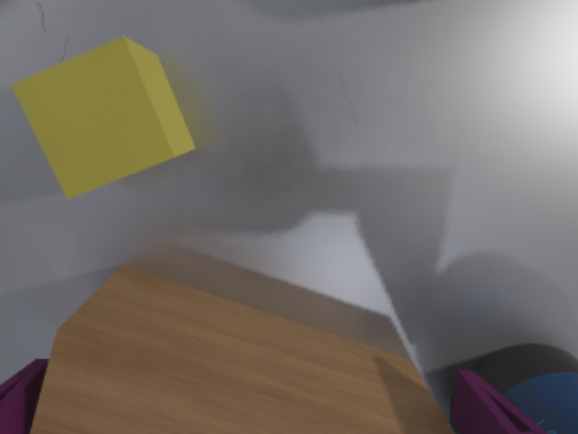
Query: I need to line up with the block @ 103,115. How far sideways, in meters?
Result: 0.032 m left.
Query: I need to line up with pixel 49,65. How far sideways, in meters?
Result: 0.055 m left.
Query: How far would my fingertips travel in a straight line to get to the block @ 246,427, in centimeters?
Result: 1.7 cm.
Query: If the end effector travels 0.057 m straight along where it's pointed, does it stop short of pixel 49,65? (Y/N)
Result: N
